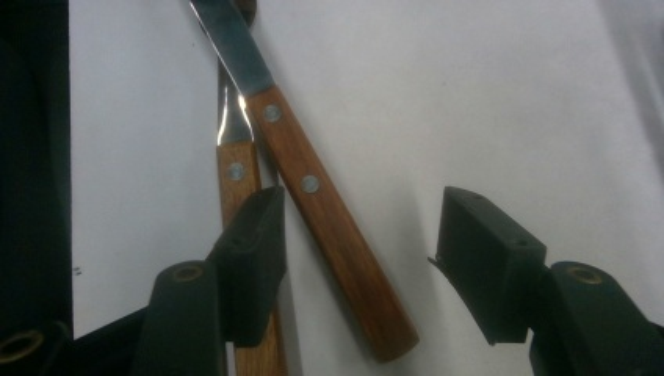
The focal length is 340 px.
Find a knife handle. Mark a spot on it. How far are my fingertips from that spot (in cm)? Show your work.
Where the fingertips would meet: pixel (358, 208), depth ≈ 11.2 cm
Knife handle: pixel (381, 315), depth ≈ 11.1 cm
Forward = object depth - fingertip depth = 11.1 - 11.2 = -0.1 cm
Right of the fingertips ≈ 0.7 cm
Down from the fingertips ≈ 3.5 cm
Straight-line distance = √(forward² + right² + down²) = √((-0.1)² + 0.7² + 3.5²) = 3.6 cm
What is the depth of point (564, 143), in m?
0.129
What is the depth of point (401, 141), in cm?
12.9
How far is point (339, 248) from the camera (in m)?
0.113
